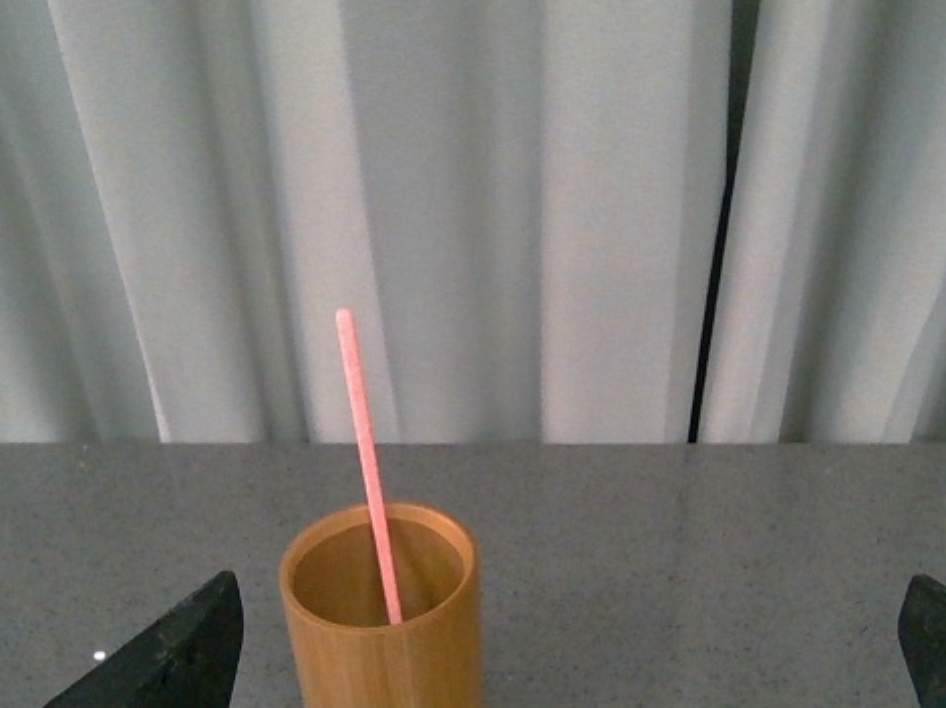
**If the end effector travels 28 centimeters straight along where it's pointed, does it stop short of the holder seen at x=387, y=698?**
no

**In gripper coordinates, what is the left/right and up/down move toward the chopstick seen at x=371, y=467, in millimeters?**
left 61, down 127

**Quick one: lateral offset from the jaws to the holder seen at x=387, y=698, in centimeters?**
left 4.9

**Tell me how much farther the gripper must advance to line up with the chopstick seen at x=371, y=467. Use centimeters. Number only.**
22.0

